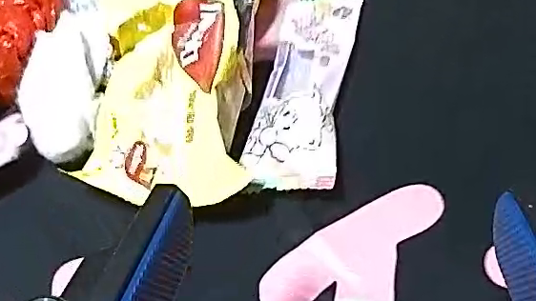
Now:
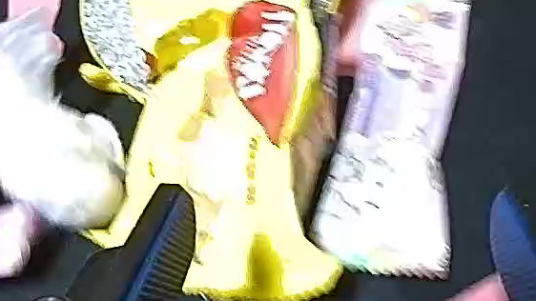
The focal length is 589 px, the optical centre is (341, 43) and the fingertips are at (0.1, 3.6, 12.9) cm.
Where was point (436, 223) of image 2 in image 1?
[329, 155]
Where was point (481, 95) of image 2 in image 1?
[376, 71]
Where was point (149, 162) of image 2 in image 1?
[113, 117]
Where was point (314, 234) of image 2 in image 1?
[237, 165]
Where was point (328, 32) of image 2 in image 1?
[247, 17]
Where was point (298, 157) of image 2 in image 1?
[222, 101]
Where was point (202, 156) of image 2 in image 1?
[152, 110]
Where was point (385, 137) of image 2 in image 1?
[292, 97]
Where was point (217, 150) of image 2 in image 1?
[165, 106]
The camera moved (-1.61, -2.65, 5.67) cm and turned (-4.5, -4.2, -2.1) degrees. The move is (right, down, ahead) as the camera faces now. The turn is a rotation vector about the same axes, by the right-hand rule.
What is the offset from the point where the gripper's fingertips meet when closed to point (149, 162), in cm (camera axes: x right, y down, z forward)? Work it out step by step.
Match in image 1: (113, 117)
Lens distortion: large, but it has little effect on this depth
Without the rotation = (113, 117) rotated by (4.5, 4.2, 2.1) degrees = (161, 62)
Shift in y = 62 - 162 = -100 px
Pixels from centre = 62 - 43 = 19 px
Depth = (focal length * move down - pixels from centre * move ahead) / shift = (589 * (-2.65) - 19 * 5.67) / (-100) = (-1560.85 - 107.73) / (-100) = -1668.58 / (-100) = 16.7 cm
Right of the camera: about -5.7 cm
Down from the camera: about 3.6 cm
From the fingertips = (right, down, depth) - fingertips = (-5.7, 3.6, 16.7) - (0.1, 3.6, 12.9) = (-5.8, 0.0, 3.8) cm
Is that point where the fingertips would close? no
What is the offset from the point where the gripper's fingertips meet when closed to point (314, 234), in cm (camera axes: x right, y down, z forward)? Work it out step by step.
Match in image 1: (237, 165)
Lens distortion: small
Without the rotation = (237, 165) rotated by (4.5, 4.2, 2.1) degrees = (279, 113)
Shift in y = 113 - 234 = -121 px
Pixels from centre = 113 - 43 = 70 px
Depth = (focal length * move down - pixels from centre * move ahead) / shift = (589 * (-2.65) - 70 * 5.67) / (-121) = (-1560.85 - 396.9) / (-121) = -1957.75 / (-121) = 16.2 cm
Right of the camera: about -0.8 cm
Down from the camera: about 5.5 cm
From the fingertips = (right, down, depth) - fingertips = (-0.8, 5.5, 16.2) - (0.1, 3.6, 12.9) = (-0.9, 1.9, 3.3) cm
Is that point where the fingertips would close? no
